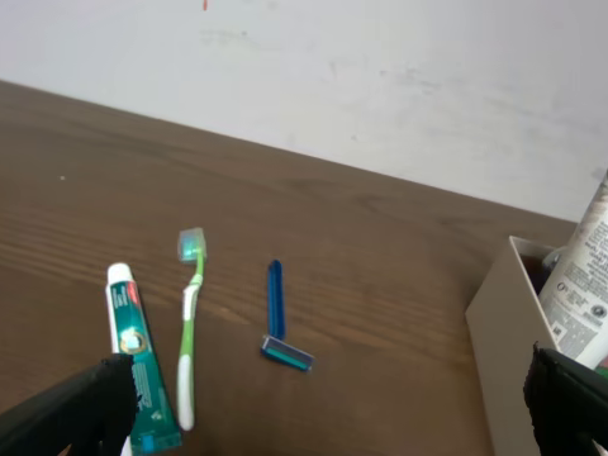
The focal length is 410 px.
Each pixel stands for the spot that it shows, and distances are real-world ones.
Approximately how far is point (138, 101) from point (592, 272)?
0.593 meters

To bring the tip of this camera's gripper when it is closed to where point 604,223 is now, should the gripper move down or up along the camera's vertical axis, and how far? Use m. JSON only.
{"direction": "up", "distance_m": 0.036}

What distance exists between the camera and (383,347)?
330 millimetres

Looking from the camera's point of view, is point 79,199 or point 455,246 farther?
point 455,246

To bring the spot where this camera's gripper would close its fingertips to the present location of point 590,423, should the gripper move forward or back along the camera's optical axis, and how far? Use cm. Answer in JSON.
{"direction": "back", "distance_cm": 2.4}

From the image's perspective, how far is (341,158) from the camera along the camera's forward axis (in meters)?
0.614

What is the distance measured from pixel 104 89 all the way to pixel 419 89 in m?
0.447

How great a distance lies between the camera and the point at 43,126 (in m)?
0.524

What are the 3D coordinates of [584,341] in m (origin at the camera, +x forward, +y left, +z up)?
(0.258, -0.184, -0.074)

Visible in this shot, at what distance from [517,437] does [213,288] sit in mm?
245

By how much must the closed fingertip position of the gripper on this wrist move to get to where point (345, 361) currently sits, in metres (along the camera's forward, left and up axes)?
(0.217, -0.028, -0.068)

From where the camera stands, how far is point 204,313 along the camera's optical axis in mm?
325

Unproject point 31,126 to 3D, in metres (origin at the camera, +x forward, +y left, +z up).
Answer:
(0.518, 0.335, 0.125)

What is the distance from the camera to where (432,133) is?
1.890ft

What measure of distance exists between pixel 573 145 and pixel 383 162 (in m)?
0.267

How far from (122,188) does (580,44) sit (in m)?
0.571

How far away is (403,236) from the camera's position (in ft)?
1.576

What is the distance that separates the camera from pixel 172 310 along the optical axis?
0.320 meters

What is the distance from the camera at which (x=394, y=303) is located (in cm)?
37.9

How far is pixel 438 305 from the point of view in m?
0.389

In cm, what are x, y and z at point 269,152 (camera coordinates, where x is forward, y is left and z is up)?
(59.7, 4.9, 10.9)

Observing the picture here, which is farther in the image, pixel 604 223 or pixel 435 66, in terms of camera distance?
pixel 435 66

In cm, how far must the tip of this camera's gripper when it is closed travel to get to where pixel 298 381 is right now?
20.8

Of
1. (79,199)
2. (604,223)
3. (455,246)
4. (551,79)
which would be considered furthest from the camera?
(551,79)

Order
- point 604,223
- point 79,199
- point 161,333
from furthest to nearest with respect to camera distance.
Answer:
point 79,199
point 161,333
point 604,223

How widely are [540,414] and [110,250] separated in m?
0.352

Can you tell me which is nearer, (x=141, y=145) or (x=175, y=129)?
(x=141, y=145)
